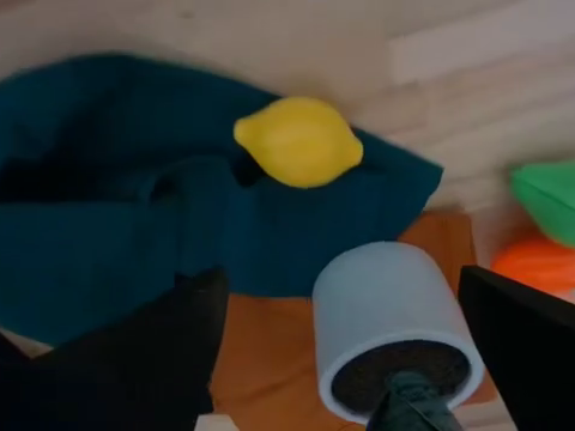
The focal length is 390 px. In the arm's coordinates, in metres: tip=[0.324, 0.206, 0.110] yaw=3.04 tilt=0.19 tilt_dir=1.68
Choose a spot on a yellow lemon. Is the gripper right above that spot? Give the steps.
Yellow lemon: pixel (298, 141)
Spot straight below the gripper: (325, 168)
Offset right in the picture: about -0.012 m
Offset up in the picture: about 0.013 m
Picture right, in the arm's axes = (cos(yaw), sin(yaw)) = (cos(3.04), sin(3.04)) = (-0.995, 0.101)
Picture up, in the arm's axes = (-sin(yaw), cos(yaw)) = (-0.101, -0.995)
Move = offset right * picture right + offset up * picture up = -0.012 * (-0.995, 0.101) + 0.013 * (-0.101, -0.995) = (0.011, -0.014) m
Goal = tip + move = (0.324, 0.206) + (0.011, -0.014) = (0.335, 0.192) m
Distance to move = sqrt(0.011^2 + (-0.014)^2) = 0.018 m
Lined up (within 0.02 m)? 0.018 < 0.02, so yes
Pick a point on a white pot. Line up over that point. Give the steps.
White pot: pixel (397, 323)
Spot straight below the gripper: (325, 168)
Offset right in the picture: about 0.034 m
Offset up in the picture: about -0.072 m
Picture right, in the arm's axes = (cos(yaw), sin(yaw)) = (cos(3.04), sin(3.04)) = (-0.995, 0.101)
Picture up, in the arm's axes = (-sin(yaw), cos(yaw)) = (-0.101, -0.995)
Move = offset right * picture right + offset up * picture up = 0.034 * (-0.995, 0.101) + (-0.072) * (-0.101, -0.995) = (-0.027, 0.075) m
Goal = tip + move = (0.324, 0.206) + (-0.027, 0.075) = (0.297, 0.281) m
Distance to move = sqrt((-0.027)^2 + 0.075^2) = 0.080 m
Lined up before moving (within 0.02 m)? 0.080 >= 0.02, so no
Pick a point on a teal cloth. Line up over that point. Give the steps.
Teal cloth: pixel (67, 216)
Spot straight below the gripper: (325, 168)
Offset right in the picture: about -0.126 m
Offset up in the picture: about -0.022 m
Picture right, in the arm's axes = (cos(yaw), sin(yaw)) = (cos(3.04), sin(3.04)) = (-0.995, 0.101)
Picture up, in the arm's axes = (-sin(yaw), cos(yaw)) = (-0.101, -0.995)
Move = offset right * picture right + offset up * picture up = -0.126 * (-0.995, 0.101) + (-0.022) * (-0.101, -0.995) = (0.128, 0.009) m
Goal = tip + move = (0.324, 0.206) + (0.128, 0.009) = (0.452, 0.215) m
Distance to move = sqrt(0.128^2 + 0.009^2) = 0.128 m
Lined up before moving (within 0.02 m)? 0.128 >= 0.02, so no
